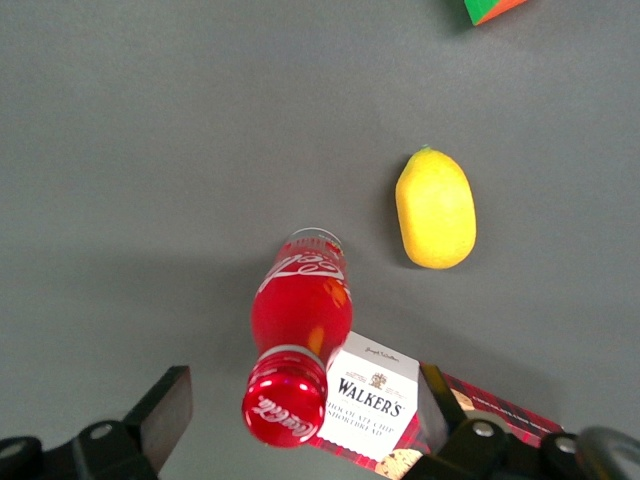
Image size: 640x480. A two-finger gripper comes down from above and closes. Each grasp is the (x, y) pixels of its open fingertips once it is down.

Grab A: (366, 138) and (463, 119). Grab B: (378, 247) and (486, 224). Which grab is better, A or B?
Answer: B

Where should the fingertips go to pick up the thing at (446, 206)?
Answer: [[381, 217], [475, 198]]

